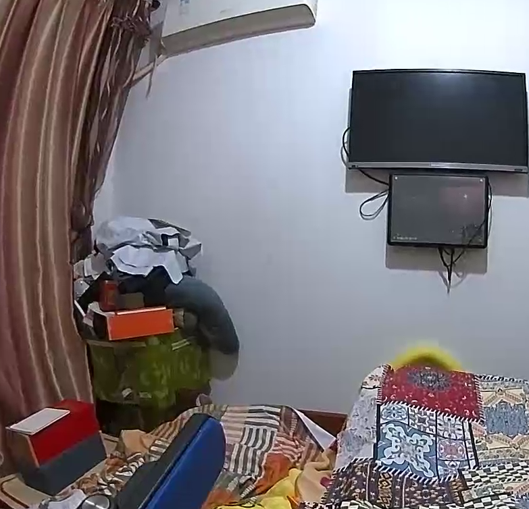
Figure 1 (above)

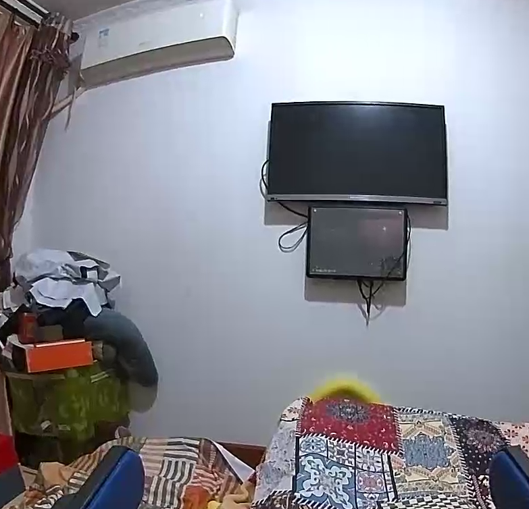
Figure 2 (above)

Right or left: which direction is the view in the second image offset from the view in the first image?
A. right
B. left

A. right

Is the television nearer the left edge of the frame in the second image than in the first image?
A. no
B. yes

B. yes

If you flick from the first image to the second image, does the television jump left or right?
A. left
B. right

A. left

